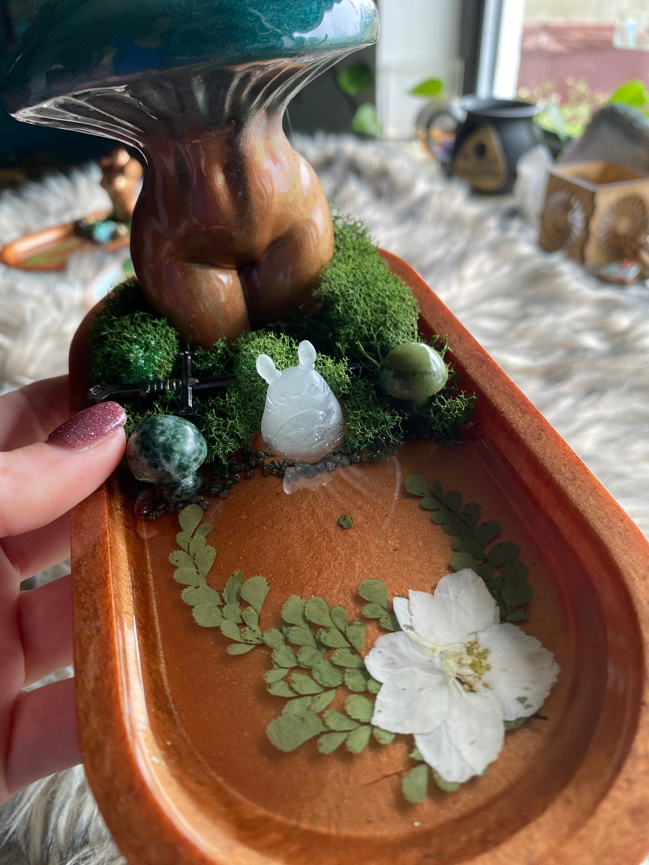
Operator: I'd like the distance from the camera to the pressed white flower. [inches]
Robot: 6.8
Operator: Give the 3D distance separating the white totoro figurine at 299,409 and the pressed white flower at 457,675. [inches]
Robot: 2.5
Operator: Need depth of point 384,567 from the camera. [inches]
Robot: 7.5
